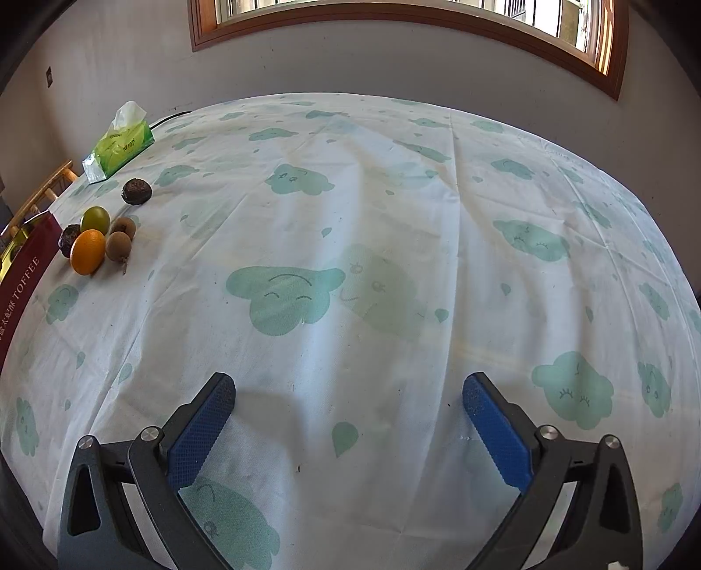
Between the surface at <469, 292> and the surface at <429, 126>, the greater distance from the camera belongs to the surface at <429, 126>.
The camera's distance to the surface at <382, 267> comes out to 15.1 cm.
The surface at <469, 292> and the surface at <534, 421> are 7.9 cm apart.
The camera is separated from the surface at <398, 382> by 11.2 cm.
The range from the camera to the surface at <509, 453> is 6.3 cm.
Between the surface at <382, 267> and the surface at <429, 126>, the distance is 29.2 cm.
